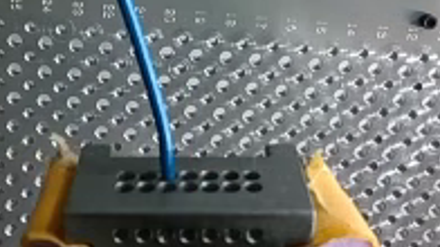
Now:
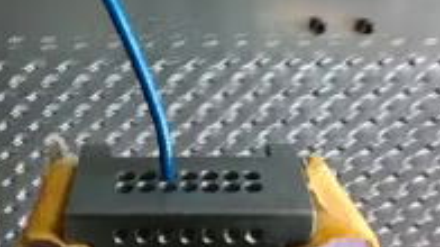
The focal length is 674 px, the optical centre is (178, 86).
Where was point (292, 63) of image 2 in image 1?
[399, 56]
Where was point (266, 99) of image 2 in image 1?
[369, 89]
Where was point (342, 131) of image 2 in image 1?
[439, 127]
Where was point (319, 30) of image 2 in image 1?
[429, 25]
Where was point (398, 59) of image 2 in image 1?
out of view
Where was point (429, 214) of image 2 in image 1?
out of view
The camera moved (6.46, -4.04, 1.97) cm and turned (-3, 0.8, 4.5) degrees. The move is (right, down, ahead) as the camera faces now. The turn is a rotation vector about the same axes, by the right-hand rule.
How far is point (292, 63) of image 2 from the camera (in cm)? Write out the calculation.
Same point in image 1: (399, 56)
Lens distortion: small
Corrected for the turn = (399, 56) rotated by (3, -0.8, -4.5) degrees = (385, 4)
Shift in x = 385 − 292 = 93 px
Pixels from centre = 385 − 178 = 207 px
Depth = (focal length × move right − pixels from centre × move ahead) / shift = (674 × 6.46 − 207 × 1.97) / 93 = (4354.04 − 407.79) / 93 = 3946.25 / 93 = 42.4 cm
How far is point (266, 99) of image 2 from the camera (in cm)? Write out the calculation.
Same point in image 1: (369, 89)
Lens distortion: small
Corrected for the turn = (369, 89) rotated by (3, -0.8, -4.5) degrees = (357, 39)
Shift in x = 357 − 266 = 91 px
Pixels from centre = 357 − 178 = 179 px
Depth = (focal length × move right − pixels from centre × move ahead) / shift = (674 × 6.46 − 179 × 1.97) / 91 = (4354.04 − 352.63) / 91 = 4001.41 / 91 = 44.0 cm
